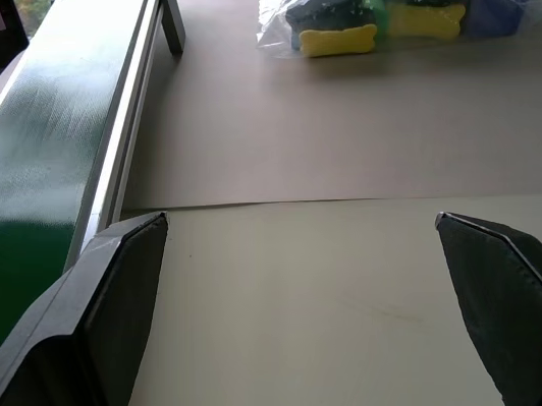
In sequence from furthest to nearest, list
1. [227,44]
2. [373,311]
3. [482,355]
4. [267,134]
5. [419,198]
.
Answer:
[227,44] → [267,134] → [419,198] → [373,311] → [482,355]

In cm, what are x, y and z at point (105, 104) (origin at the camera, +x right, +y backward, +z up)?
(-10.1, -24.4, 6.1)

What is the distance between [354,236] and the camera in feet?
0.790

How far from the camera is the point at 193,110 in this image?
348 mm

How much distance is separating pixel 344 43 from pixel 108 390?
13.98 inches

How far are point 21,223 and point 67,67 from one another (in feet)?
0.452

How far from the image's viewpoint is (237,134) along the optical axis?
1.049ft

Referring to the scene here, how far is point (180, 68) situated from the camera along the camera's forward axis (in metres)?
0.395

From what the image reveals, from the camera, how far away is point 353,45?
362 millimetres

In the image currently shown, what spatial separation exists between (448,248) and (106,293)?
79 mm

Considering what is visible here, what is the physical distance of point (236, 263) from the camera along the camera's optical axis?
0.237 metres

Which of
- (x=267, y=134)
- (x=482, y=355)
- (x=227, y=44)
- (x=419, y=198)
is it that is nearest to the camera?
(x=482, y=355)

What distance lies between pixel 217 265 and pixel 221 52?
25.4cm

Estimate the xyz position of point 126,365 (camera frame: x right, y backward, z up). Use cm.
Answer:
(-2.6, -7.1, -2.9)

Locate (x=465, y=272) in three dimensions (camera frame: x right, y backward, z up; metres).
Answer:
(0.044, -0.091, -0.016)

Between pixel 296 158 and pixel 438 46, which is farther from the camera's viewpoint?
pixel 438 46

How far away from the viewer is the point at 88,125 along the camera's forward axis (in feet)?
0.762

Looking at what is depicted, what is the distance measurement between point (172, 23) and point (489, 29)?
0.958ft

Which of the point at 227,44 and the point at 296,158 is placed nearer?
the point at 296,158

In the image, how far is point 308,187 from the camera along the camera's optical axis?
273mm

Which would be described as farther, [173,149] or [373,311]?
[173,149]

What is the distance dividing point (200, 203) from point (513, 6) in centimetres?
30.6

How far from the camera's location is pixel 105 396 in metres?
0.064
